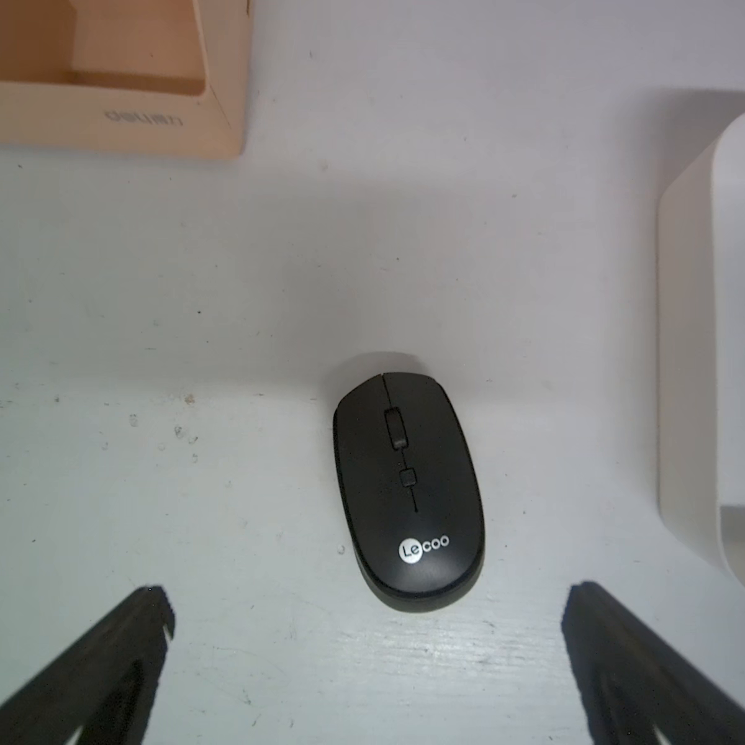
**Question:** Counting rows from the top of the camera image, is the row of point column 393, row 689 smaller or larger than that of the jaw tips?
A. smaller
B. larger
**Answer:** B

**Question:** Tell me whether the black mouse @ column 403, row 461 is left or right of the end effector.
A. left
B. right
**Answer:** B

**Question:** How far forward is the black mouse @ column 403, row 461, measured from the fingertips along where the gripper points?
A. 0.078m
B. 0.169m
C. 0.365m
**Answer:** A

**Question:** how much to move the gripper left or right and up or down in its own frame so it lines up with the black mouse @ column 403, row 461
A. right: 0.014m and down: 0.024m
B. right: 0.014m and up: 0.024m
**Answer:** A

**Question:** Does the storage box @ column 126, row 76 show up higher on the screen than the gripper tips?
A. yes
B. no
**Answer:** A

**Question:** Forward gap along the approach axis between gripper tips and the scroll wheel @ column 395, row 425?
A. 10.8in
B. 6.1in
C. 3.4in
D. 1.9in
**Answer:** C

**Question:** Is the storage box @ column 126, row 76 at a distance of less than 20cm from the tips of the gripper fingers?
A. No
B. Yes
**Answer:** A

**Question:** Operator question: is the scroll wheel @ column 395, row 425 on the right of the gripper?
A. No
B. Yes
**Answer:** B

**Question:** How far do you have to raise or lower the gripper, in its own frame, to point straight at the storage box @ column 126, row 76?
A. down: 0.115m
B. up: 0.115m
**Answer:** B

